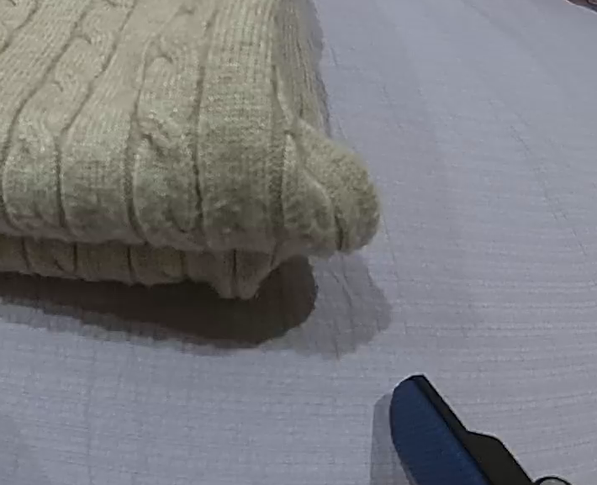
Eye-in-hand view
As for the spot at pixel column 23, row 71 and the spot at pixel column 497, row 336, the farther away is the spot at pixel column 497, row 336.
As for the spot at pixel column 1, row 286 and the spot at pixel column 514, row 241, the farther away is the spot at pixel column 514, row 241.
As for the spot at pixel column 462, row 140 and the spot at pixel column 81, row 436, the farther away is the spot at pixel column 462, row 140.
